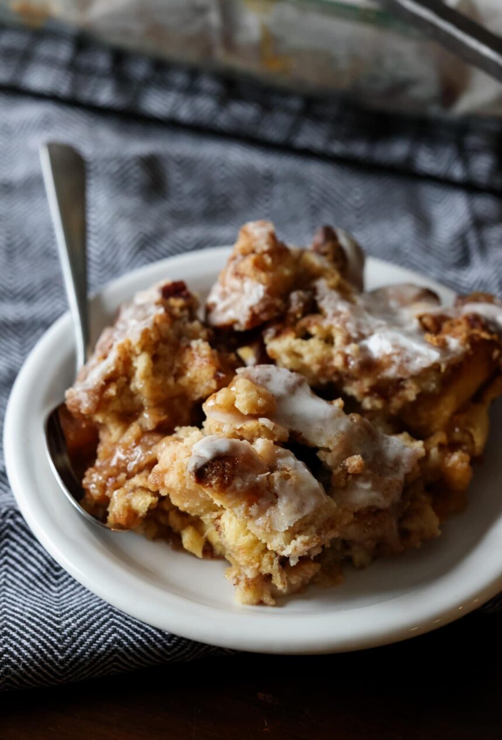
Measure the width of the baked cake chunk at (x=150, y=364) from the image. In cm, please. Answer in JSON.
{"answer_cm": 4.6}
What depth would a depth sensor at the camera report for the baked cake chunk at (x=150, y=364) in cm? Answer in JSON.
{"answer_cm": 38.7}
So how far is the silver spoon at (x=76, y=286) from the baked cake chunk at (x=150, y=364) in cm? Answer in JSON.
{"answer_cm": 7.1}
